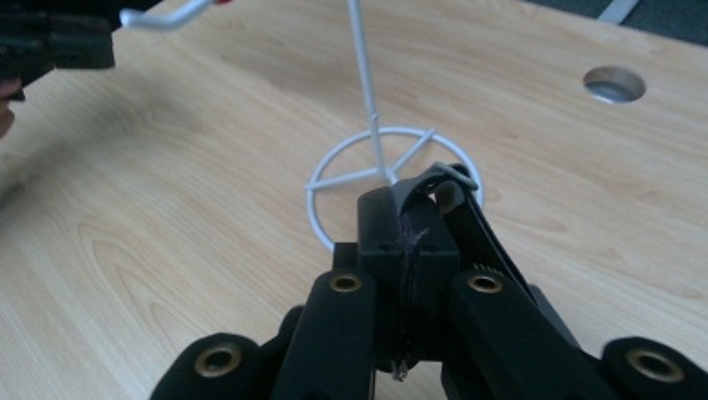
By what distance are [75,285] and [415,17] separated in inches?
16.71

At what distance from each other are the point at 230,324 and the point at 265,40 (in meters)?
0.331

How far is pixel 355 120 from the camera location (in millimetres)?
367

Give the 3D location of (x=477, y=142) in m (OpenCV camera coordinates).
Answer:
(0.105, -0.049, 0.335)

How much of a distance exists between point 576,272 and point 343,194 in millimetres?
177

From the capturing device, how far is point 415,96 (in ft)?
1.230

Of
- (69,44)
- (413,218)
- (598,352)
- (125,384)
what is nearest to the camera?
(413,218)

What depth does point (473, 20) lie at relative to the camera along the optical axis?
43.0 centimetres

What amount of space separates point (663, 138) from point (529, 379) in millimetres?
352

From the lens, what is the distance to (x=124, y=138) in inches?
15.55

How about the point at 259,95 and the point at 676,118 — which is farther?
the point at 259,95

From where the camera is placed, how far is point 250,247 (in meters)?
0.305

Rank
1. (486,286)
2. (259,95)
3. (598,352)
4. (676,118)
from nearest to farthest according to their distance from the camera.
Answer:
(486,286), (598,352), (676,118), (259,95)

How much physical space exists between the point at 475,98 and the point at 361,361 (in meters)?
0.348

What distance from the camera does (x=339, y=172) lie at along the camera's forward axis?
335 mm

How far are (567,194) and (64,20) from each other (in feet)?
1.363

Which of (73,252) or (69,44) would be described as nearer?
(69,44)

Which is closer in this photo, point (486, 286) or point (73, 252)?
point (486, 286)

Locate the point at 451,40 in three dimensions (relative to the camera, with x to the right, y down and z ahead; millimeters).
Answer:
(103, -168, 415)

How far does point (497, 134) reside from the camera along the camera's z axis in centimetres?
33.7

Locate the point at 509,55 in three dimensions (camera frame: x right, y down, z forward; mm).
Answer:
(155, -144, 392)

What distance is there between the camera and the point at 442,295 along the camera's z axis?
0.264 ft

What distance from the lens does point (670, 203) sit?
28.2 centimetres
